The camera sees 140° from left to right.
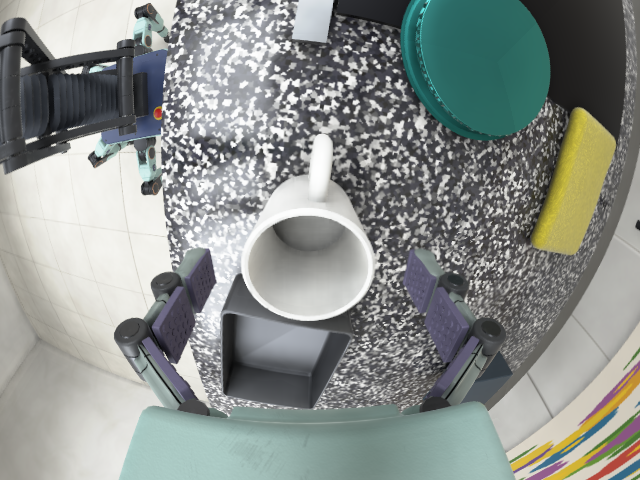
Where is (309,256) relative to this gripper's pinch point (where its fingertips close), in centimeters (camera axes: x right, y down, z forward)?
(-0.4, 0.1, 9.7)

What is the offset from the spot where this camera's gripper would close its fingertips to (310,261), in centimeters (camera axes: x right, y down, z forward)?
(-0.3, 0.5, 9.0)

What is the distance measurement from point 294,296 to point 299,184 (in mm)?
80

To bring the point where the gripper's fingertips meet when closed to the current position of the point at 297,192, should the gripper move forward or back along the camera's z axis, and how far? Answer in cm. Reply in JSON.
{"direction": "forward", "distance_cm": 2.5}

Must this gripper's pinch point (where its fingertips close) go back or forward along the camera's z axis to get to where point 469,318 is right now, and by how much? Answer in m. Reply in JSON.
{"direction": "back", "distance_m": 0.050}

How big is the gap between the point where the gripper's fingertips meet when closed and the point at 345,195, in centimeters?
8.3

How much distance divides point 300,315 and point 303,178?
0.336ft

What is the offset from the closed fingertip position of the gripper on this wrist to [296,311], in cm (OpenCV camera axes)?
(-1.1, 3.4, 3.4)

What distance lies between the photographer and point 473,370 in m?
0.07

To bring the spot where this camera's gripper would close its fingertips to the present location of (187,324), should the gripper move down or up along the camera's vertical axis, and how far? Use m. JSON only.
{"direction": "down", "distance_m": 0.023}

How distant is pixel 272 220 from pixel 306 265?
0.306 ft

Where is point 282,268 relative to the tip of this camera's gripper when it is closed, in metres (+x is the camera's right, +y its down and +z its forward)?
(-0.025, 0.009, 0.067)

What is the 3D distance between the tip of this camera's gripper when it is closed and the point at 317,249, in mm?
104

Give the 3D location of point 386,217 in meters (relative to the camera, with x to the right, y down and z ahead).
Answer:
(0.061, -0.021, 0.237)

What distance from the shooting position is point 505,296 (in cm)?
29.4

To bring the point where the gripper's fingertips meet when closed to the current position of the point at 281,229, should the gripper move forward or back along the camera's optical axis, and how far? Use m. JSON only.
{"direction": "forward", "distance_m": 0.094}

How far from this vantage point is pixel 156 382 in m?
0.06

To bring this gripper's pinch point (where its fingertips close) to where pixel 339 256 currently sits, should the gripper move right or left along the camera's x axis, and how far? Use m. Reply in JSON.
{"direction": "right", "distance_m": 0.021}

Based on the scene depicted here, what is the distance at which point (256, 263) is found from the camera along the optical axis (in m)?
0.17

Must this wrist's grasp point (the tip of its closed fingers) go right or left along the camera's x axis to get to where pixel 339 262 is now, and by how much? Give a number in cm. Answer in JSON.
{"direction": "right", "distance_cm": 2.1}
